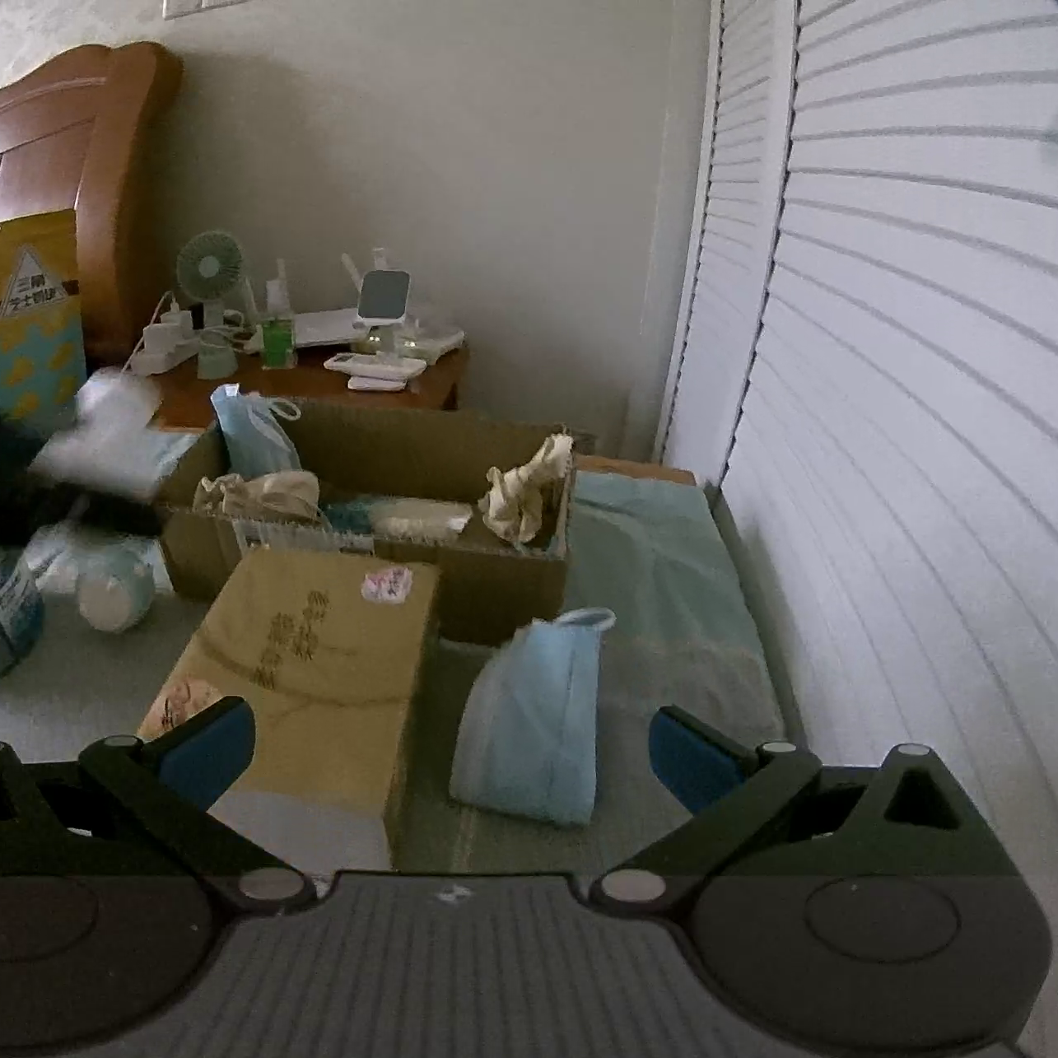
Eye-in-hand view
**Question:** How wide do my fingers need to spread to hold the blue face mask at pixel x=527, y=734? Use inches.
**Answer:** around 2.1 in

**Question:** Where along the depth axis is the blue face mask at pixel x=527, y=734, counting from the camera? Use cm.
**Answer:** around 23.4 cm

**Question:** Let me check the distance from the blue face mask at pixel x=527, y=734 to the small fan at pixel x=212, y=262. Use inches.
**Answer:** around 30.4 in

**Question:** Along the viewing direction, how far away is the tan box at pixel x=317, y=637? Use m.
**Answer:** around 0.231 m

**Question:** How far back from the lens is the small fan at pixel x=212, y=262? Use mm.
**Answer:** around 719 mm

